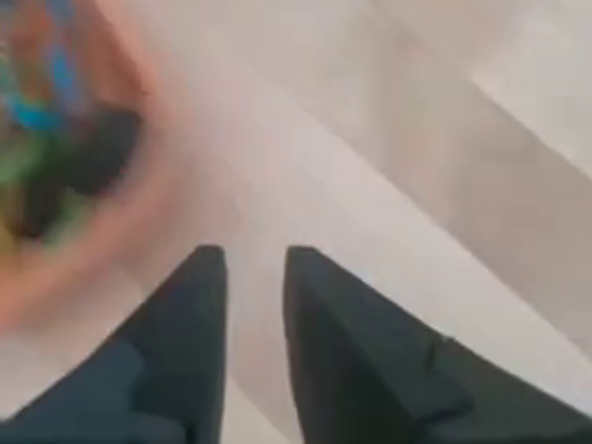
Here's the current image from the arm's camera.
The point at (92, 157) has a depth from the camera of 256 mm.
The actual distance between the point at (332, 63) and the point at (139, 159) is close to 83 mm.
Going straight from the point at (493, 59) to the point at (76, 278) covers 177 mm.
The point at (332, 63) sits 274 mm from the camera.
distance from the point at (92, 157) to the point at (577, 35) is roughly 184 mm
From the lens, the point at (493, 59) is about 271 mm away.
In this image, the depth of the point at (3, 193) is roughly 256 mm.
